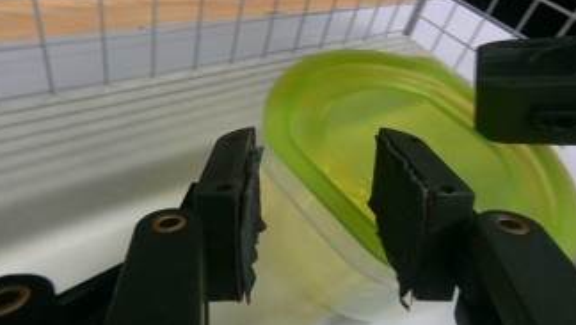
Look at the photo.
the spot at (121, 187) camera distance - 16.2 centimeters.
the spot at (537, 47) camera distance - 16.7 centimeters.
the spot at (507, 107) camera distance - 13.8 centimeters.
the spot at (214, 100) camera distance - 21.5 centimeters.
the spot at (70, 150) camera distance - 16.8 centimeters.
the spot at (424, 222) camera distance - 7.1 centimeters.
